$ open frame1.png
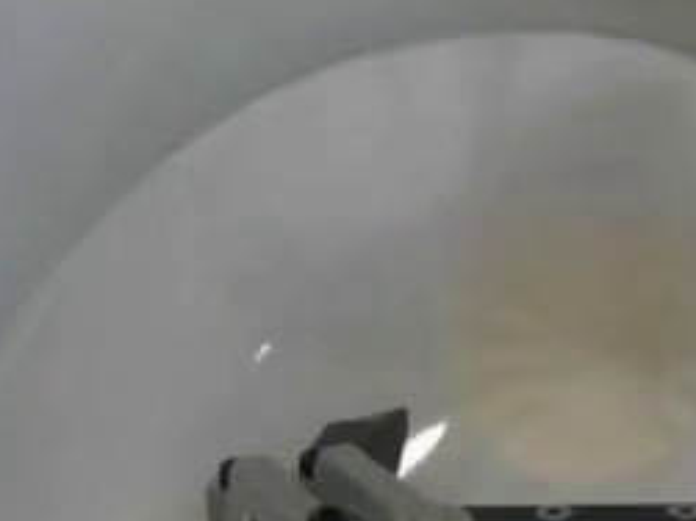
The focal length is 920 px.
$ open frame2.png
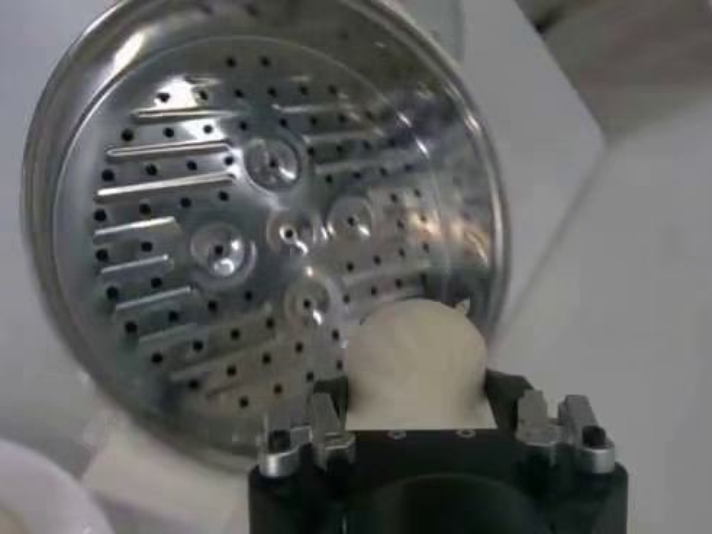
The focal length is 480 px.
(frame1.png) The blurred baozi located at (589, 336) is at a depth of 26.5 centimetres.
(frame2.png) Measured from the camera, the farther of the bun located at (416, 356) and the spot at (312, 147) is the spot at (312, 147).
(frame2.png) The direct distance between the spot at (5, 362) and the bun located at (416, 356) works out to 34.9 centimetres.
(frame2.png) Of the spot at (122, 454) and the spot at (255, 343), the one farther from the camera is the spot at (255, 343).
